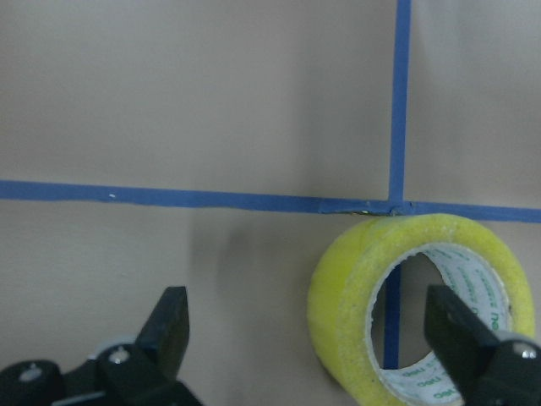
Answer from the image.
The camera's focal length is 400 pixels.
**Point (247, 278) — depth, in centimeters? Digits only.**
22.8

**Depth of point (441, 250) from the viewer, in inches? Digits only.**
8.6

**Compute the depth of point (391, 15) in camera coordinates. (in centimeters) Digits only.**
25.8

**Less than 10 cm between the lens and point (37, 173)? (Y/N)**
N

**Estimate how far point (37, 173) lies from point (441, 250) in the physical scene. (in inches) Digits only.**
8.8

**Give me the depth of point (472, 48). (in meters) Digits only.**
0.269

